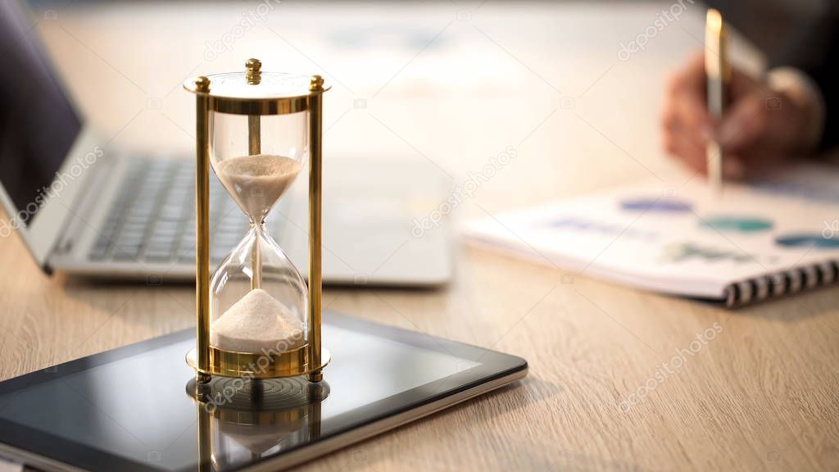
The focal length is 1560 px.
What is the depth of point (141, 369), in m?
0.75
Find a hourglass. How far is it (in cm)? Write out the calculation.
Position in the image: (256, 268)
Edges: (254, 59), (256, 378)
Size in pixels = √((256 - 254)² + (378 - 59)²) = 319 px
Real size ≈ 14.8 cm
Distance from the camera = focal length × real size / size in pixels = 1560 × 14.8 / 319 = 72.4 cm
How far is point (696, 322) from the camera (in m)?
0.84
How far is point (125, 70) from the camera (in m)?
1.46
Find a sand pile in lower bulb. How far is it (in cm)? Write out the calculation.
Position in the image: (256, 326)
Edges: (210, 328), (302, 324)
Size in pixels = √((302 - 210)² + (328 - 324)²) = 92 px
Real size ≈ 4.3 cm
Distance from the camera = focal length × real size / size in pixels = 1560 × 4.3 / 92 = 72.9 cm
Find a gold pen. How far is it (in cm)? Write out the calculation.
Position in the image: (717, 88)
Edges: (717, 10), (717, 192)
Size in pixels = 192 - 10 = 182 px
Real size ≈ 13.6 cm
Distance from the camera = focal length × real size / size in pixels = 1560 × 13.6 / 182 = 116.6 cm
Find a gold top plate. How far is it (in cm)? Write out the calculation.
Position in the image: (256, 91)
Edges: (183, 88), (328, 89)
Size in pixels = √((328 - 183)² + (89 - 88)²) = 145 px
Real size ≈ 6.5 cm
Distance from the camera = focal length × real size / size in pixels = 1560 × 6.5 / 145 = 69.9 cm
